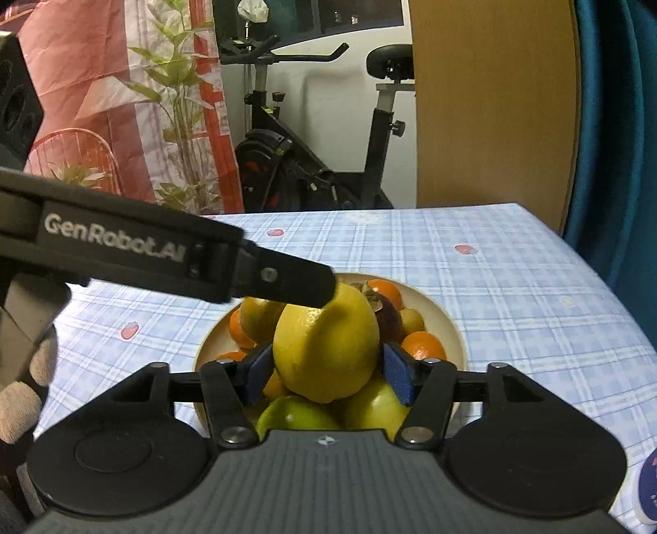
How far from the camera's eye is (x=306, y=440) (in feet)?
0.18

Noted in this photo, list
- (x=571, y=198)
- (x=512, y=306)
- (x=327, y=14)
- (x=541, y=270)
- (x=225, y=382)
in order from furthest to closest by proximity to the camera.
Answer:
(x=327, y=14)
(x=571, y=198)
(x=541, y=270)
(x=512, y=306)
(x=225, y=382)

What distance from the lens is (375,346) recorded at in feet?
0.43

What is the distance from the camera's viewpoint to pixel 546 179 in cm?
42.3

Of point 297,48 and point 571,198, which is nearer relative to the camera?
point 571,198

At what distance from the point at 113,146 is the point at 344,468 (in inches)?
44.56

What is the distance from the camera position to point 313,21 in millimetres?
1173

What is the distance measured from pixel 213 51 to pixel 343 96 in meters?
0.60

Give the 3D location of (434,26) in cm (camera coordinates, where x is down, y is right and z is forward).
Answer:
(-44.3, 19.5, 39.5)

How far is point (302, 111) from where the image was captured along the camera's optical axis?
4.443 ft

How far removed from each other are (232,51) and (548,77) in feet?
3.73

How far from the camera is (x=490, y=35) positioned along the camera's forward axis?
34.7 cm

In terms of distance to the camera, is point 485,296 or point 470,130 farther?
point 470,130

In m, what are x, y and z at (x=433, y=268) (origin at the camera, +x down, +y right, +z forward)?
(-0.003, 0.120, 0.328)

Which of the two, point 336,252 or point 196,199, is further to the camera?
point 196,199

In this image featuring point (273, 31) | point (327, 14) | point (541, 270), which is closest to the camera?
point (541, 270)

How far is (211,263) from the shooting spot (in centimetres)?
7.6

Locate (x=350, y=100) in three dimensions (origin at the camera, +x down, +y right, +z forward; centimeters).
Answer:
(-74.8, 10.7, 118.9)

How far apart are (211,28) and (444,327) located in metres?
1.33

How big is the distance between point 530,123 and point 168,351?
2.008 feet

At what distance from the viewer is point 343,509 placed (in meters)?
0.04

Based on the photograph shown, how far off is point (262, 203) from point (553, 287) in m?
1.26

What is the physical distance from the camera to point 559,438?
1.69 inches
